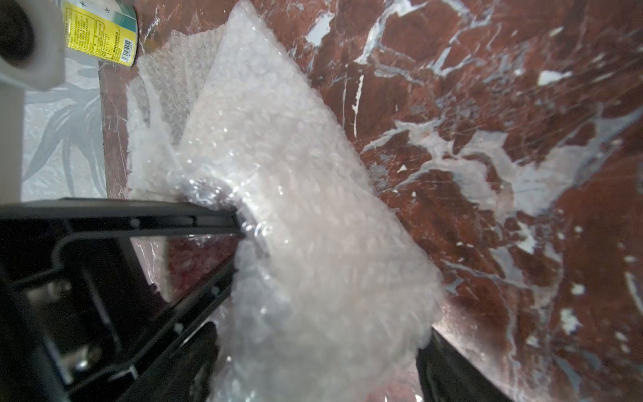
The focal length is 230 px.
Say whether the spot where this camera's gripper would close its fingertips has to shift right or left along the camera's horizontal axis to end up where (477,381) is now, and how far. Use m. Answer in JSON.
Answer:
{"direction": "right", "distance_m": 0.046}

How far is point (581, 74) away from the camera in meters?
0.081

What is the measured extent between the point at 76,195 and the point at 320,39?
0.630 metres

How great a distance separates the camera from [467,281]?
0.105 m

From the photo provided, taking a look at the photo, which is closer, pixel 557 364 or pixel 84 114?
pixel 557 364

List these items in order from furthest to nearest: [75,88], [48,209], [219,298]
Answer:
[75,88] > [219,298] > [48,209]

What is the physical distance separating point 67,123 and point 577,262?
29.14 inches

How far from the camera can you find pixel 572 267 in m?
0.085

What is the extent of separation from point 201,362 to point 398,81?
145 mm

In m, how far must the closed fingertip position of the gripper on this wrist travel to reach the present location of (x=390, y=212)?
0.066

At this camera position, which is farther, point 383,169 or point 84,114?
point 84,114

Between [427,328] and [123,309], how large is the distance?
0.364 ft

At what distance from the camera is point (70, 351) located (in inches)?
2.50

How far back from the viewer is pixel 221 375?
87mm

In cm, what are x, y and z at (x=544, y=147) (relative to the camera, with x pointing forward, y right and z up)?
(8.7, 9.0, 2.0)

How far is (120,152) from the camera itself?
402mm

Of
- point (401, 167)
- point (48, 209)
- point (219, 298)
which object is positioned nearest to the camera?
point (48, 209)

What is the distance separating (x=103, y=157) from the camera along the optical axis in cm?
50.9

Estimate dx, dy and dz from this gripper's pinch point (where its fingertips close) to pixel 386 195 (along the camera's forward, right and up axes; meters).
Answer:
(0.030, 0.040, 0.054)

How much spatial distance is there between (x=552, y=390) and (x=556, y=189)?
2.96 inches

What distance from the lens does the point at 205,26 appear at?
219 mm

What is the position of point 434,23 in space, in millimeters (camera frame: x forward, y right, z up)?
(107, 57, 79)

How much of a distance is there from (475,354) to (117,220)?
0.155 m

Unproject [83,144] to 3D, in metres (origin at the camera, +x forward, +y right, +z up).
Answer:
(0.488, -0.499, 0.117)

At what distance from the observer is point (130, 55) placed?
322 mm

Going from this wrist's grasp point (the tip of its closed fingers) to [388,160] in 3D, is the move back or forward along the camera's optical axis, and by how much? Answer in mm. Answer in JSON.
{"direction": "forward", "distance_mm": 28}
